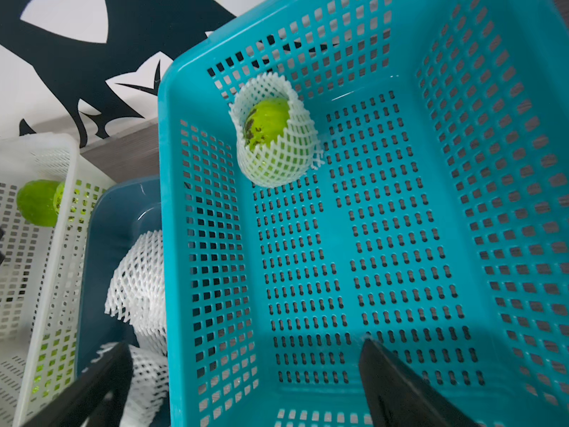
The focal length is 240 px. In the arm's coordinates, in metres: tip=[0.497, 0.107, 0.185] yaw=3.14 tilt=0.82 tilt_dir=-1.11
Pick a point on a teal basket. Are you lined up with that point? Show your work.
Teal basket: at (476, 222)
Going straight down, the gripper lands at: (323, 309)
Gap right in the image ≈ 0.122 m
Gap up in the image ≈ 0.066 m
Image right, in the arm's axes = (cos(yaw), sin(yaw)) = (cos(3.14), sin(3.14)) = (-1.000, 0.002)
Image up, in the arm's axes = (-sin(yaw), cos(yaw)) = (-0.002, -1.000)
Move = gap right · image right + gap up · image up = 0.122 · (-1.000, 0.002) + 0.066 · (-0.002, -1.000) = (-0.122, -0.066) m
New position = tip + move = (0.497, 0.107) + (-0.122, -0.066) = (0.375, 0.041) m
Length of the move = √((-0.122)² + (-0.066)²) = 0.139 m
Lined up (within 0.02 m)? 0.139 ≥ 0.02, so no
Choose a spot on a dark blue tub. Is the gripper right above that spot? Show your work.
Dark blue tub: at (115, 206)
Going straight down, the gripper lands at: (323, 309)
Gap right in the image ≈ -0.246 m
Gap up in the image ≈ 0.111 m
Image right, in the arm's axes = (cos(yaw), sin(yaw)) = (cos(3.14), sin(3.14)) = (-1.000, 0.002)
Image up, in the arm's axes = (-sin(yaw), cos(yaw)) = (-0.002, -1.000)
Move = gap right · image right + gap up · image up = -0.246 · (-1.000, 0.002) + 0.111 · (-0.002, -1.000) = (0.246, -0.111) m
New position = tip + move = (0.497, 0.107) + (0.246, -0.111) = (0.743, -0.004) m
Length of the move = √(0.246² + (-0.111)²) = 0.270 m
Lined up (within 0.02 m)? 0.270 ≥ 0.02, so no
